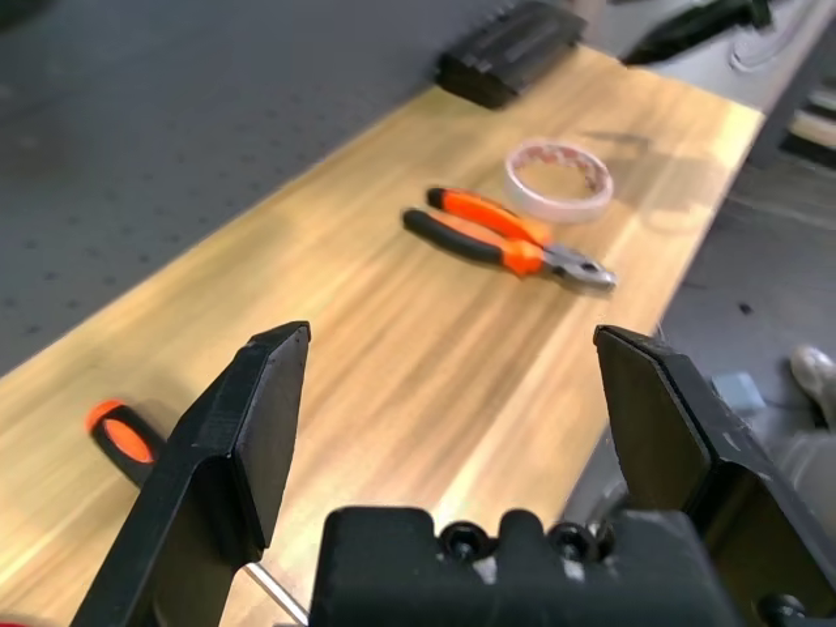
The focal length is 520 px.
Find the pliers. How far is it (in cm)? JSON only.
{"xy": [489, 234], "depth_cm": 38.4}
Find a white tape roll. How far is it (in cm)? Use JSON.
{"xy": [544, 150], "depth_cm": 45.1}
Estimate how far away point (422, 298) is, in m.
0.343
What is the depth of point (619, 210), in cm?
41.6
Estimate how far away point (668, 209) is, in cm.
42.3
